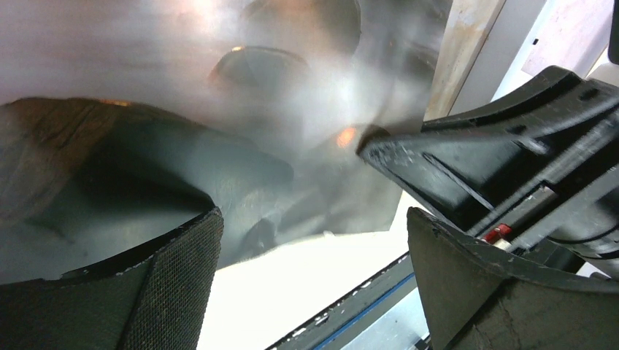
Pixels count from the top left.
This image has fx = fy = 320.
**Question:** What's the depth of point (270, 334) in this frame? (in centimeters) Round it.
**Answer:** 27cm.

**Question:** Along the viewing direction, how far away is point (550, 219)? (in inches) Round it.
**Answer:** 6in.

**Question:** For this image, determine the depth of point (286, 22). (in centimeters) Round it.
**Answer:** 12cm.

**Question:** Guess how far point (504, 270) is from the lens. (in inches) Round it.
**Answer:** 3in.

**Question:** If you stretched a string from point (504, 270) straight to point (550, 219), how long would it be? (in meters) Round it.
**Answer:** 0.11m.

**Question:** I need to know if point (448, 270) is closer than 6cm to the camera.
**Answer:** No.

